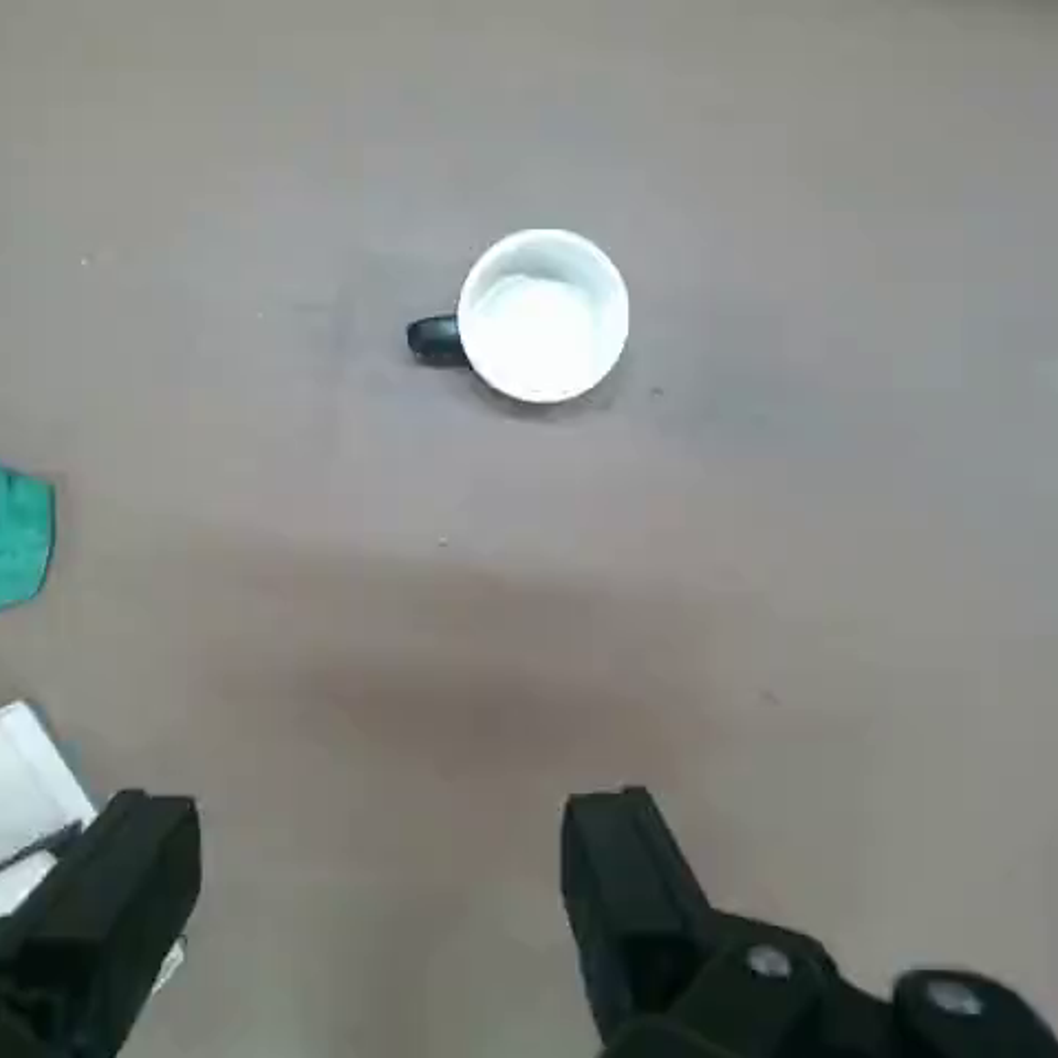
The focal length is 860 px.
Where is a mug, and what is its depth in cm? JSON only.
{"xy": [538, 325], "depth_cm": 54.4}
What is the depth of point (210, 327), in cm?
55.9
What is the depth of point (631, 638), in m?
0.589
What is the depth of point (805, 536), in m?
0.579
